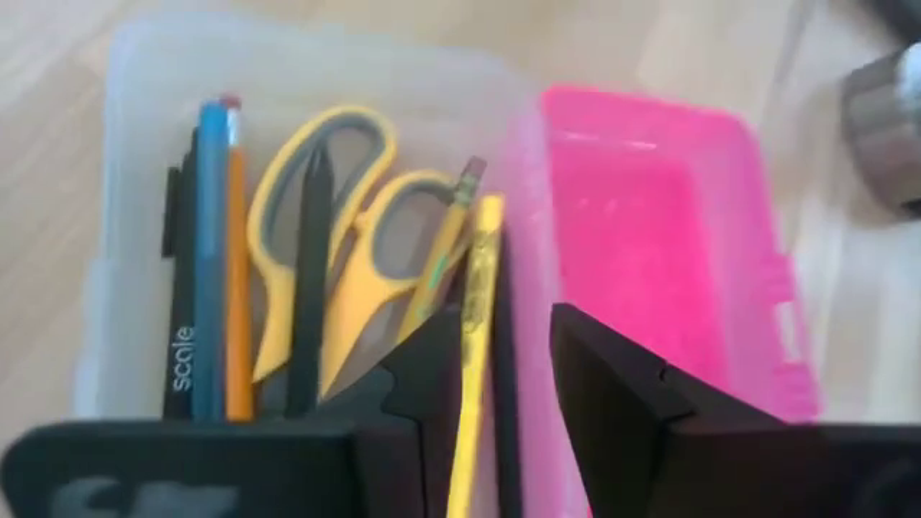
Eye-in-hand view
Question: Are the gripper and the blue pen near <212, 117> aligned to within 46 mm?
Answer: no

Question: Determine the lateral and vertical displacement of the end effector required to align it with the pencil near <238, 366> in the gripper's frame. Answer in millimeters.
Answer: left by 77 mm / down by 23 mm

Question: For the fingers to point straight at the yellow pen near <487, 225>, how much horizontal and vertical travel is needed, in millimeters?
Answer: left by 1 mm / up by 7 mm

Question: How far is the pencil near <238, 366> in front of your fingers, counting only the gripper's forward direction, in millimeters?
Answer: 23 mm

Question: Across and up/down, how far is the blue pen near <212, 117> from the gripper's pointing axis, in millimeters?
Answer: left by 88 mm / up by 46 mm

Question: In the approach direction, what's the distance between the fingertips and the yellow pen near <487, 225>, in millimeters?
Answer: 69 mm

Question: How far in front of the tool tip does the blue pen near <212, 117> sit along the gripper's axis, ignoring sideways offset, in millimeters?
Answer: 56 mm

